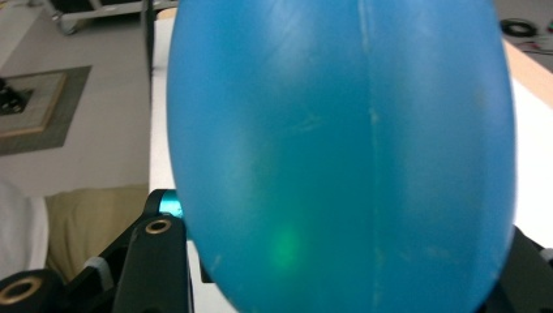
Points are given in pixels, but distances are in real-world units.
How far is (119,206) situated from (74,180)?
82.2cm

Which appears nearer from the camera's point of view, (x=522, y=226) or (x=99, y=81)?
(x=522, y=226)

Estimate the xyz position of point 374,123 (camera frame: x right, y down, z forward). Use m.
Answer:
(0.017, -0.006, 0.050)

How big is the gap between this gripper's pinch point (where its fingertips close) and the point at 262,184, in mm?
58

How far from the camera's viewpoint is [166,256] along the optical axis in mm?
69

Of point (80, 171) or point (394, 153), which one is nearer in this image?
point (394, 153)

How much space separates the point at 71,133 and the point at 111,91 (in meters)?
0.287

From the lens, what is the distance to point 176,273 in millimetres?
64

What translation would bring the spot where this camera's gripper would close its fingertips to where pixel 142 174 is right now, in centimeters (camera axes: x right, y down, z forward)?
(-51.3, 6.1, 95.8)

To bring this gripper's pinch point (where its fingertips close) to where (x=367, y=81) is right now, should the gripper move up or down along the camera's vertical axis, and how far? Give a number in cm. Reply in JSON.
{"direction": "up", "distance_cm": 1.9}

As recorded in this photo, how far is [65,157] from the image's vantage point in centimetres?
113.1

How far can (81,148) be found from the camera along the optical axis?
3.809 ft

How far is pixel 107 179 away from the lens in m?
1.060

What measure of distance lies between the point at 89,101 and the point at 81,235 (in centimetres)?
117.6

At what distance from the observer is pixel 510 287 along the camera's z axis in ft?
0.205

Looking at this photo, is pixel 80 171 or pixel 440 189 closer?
pixel 440 189

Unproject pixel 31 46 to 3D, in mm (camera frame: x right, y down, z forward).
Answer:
(-1425, -642, 1645)

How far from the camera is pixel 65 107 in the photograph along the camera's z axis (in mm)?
1315

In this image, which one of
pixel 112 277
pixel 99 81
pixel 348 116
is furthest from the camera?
pixel 99 81

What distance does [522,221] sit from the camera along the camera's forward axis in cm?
27.4

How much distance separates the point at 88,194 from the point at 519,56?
2.352ft

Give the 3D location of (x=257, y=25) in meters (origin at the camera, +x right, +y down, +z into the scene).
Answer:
(-0.003, -0.024, 0.052)

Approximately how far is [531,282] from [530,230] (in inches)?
10.93

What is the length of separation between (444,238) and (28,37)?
237.3 cm

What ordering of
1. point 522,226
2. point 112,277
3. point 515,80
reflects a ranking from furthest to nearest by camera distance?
point 515,80
point 522,226
point 112,277

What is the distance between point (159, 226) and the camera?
0.267 feet

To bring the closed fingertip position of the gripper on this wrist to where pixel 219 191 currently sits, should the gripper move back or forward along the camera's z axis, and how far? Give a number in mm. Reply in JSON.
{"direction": "back", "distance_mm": 53}
